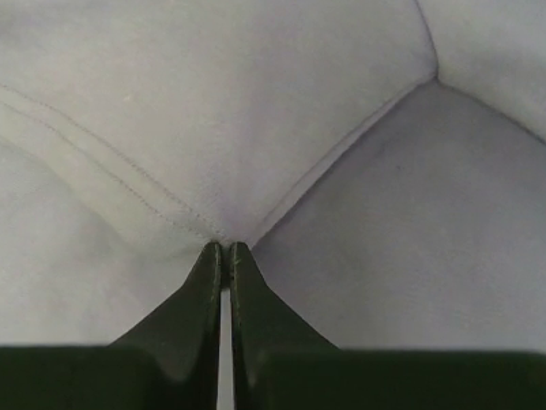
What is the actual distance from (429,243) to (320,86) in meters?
0.05

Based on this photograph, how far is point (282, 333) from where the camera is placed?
0.284ft

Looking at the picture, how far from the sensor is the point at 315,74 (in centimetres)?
15.6

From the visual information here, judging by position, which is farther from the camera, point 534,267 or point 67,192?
point 67,192

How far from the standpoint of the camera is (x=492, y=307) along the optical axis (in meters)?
0.15

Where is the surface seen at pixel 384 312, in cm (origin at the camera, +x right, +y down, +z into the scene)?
(3.2, 3.1, 15.7)

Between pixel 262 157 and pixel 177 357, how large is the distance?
9.3cm

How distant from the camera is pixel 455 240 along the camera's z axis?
149 mm

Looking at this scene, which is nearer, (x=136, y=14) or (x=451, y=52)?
(x=451, y=52)

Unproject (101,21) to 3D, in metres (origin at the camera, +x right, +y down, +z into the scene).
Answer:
(-0.057, -0.061, 0.171)

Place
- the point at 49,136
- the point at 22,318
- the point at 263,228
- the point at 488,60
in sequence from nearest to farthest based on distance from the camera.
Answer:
the point at 488,60
the point at 263,228
the point at 49,136
the point at 22,318

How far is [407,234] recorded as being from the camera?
0.504ft

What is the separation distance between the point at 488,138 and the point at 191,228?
0.09m

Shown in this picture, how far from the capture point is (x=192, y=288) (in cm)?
10.8

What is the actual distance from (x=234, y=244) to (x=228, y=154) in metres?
0.03

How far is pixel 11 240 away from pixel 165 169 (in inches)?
3.08

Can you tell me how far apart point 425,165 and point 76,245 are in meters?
0.12

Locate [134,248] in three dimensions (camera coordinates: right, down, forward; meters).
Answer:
(-0.047, 0.015, 0.180)

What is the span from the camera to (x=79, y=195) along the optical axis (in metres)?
0.18

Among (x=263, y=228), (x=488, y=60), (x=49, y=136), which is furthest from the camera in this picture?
(x=49, y=136)

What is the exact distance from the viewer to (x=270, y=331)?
0.09 metres

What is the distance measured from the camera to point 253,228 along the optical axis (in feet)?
0.53

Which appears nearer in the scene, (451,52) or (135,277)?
(451,52)
